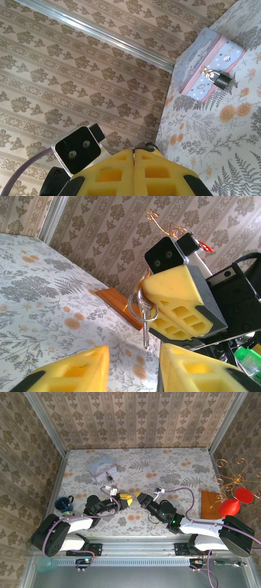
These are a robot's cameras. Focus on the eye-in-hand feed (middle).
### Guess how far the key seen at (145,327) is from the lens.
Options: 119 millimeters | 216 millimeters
119 millimeters

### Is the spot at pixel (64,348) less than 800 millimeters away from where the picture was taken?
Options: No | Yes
Yes

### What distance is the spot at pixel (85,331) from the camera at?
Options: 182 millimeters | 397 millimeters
397 millimeters

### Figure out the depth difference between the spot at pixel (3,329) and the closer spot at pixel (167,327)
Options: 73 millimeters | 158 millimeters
158 millimeters

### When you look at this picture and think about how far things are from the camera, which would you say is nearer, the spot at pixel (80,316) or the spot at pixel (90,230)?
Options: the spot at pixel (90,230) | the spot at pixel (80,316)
the spot at pixel (80,316)

